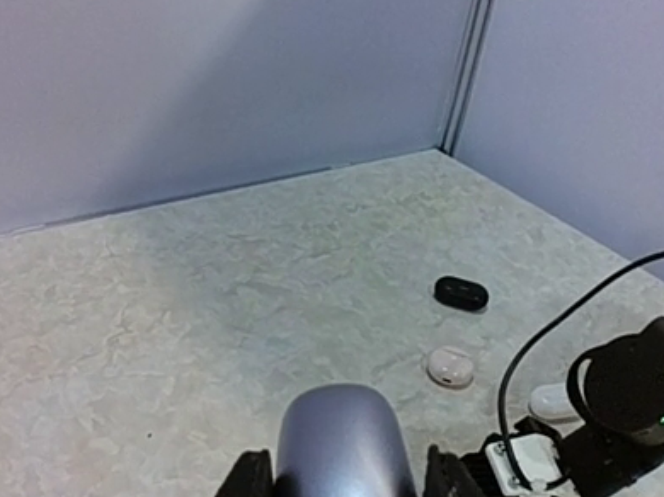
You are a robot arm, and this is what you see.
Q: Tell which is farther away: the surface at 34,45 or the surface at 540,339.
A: surface at 540,339
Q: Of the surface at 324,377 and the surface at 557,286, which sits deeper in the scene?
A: surface at 557,286
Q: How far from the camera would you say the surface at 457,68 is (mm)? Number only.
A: 1059
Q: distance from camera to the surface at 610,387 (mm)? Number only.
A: 292
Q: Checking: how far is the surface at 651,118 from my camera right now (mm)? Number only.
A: 822
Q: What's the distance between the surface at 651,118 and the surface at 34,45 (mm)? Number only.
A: 889
